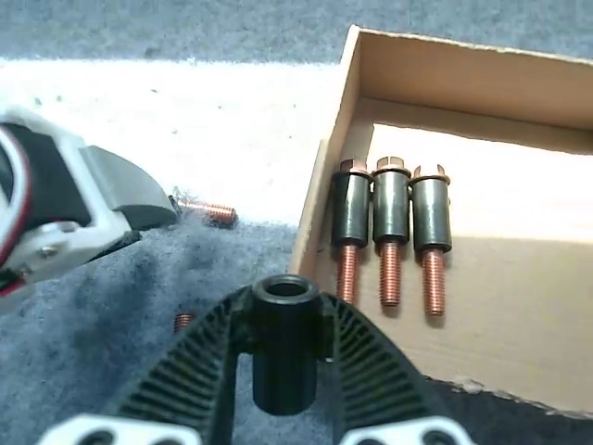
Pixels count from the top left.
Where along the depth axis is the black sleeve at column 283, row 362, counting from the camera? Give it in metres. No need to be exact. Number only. 0.11
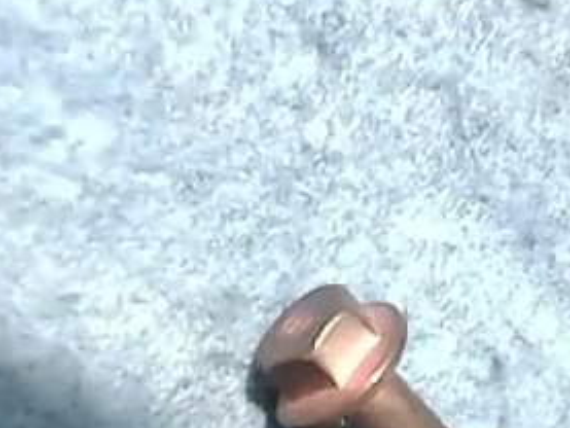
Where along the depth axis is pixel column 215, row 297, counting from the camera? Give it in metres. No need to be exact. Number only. 0.12
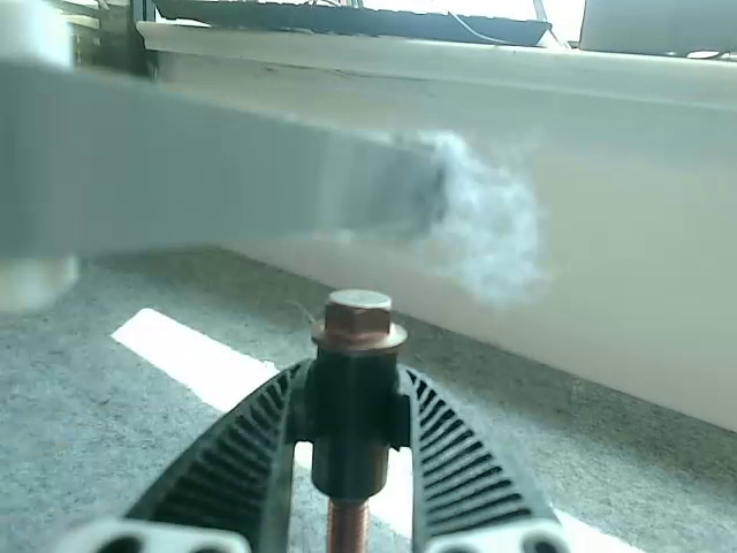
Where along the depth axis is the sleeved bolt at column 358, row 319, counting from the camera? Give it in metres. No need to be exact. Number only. 0.12
